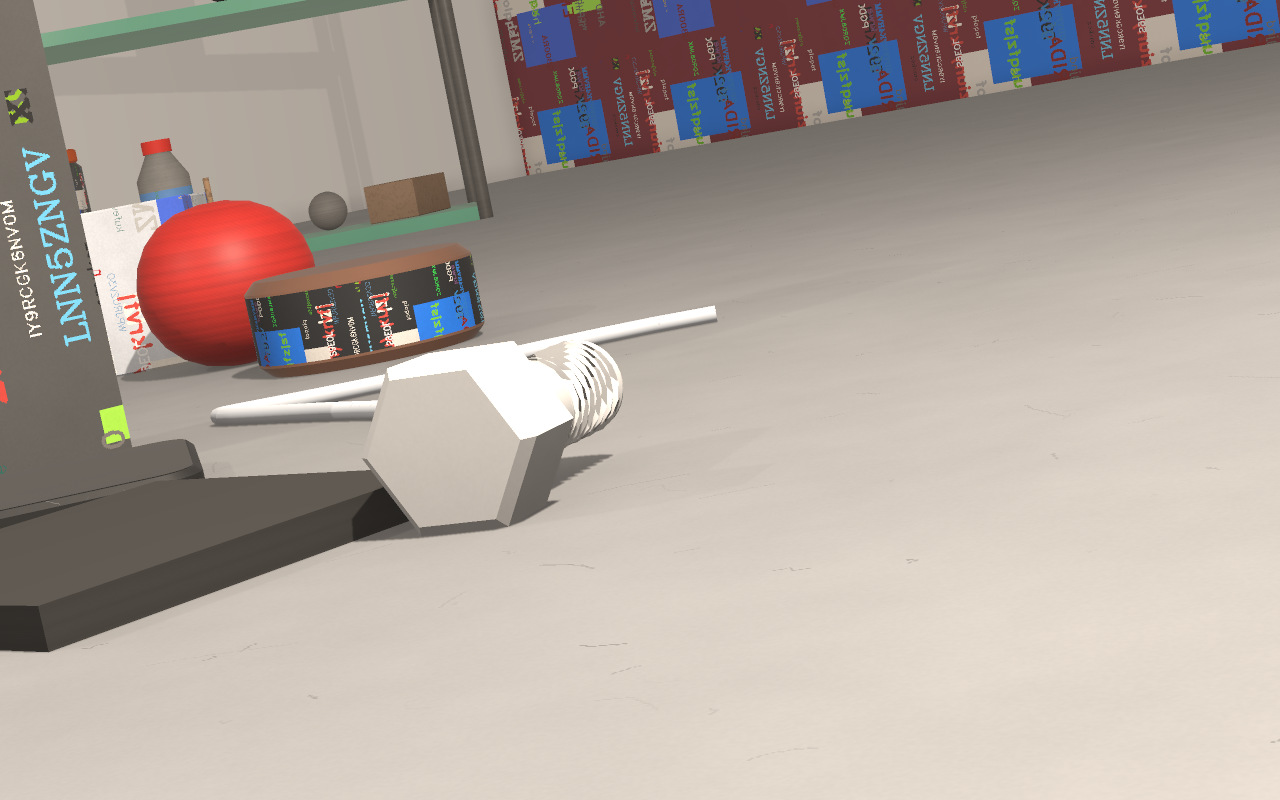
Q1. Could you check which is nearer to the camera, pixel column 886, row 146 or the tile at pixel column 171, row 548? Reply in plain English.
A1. the tile at pixel column 171, row 548

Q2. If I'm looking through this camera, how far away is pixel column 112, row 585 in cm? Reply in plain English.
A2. That's 34.9cm.

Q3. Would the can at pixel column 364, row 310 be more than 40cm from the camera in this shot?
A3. Yes.

